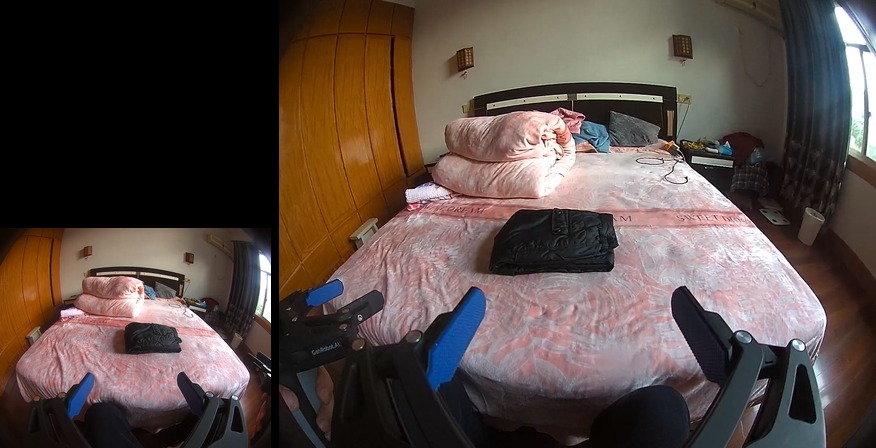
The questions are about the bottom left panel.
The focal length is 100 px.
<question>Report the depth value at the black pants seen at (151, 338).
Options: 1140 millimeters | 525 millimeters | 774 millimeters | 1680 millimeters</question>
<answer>525 millimeters</answer>
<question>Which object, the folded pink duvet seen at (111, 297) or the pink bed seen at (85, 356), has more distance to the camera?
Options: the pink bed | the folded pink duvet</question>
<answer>the folded pink duvet</answer>
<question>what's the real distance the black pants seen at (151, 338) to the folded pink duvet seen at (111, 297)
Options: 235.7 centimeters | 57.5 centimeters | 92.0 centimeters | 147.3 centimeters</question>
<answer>57.5 centimeters</answer>
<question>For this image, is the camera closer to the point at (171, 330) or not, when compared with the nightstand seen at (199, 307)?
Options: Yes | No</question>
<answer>Yes</answer>
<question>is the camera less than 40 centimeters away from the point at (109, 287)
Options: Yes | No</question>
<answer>No</answer>
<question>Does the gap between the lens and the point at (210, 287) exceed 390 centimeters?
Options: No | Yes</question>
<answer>No</answer>
